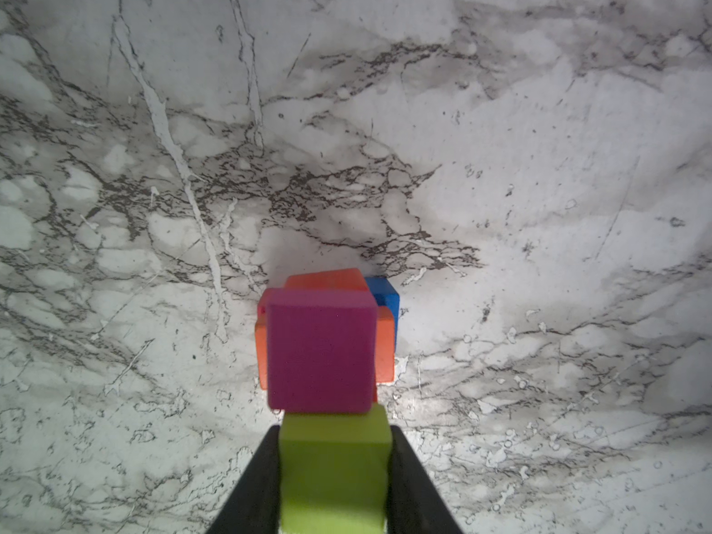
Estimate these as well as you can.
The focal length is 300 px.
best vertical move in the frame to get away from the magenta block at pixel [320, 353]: down
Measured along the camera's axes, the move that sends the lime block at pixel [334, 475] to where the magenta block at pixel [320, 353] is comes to 0.4 cm left, 2.8 cm up and 0.4 cm forward.
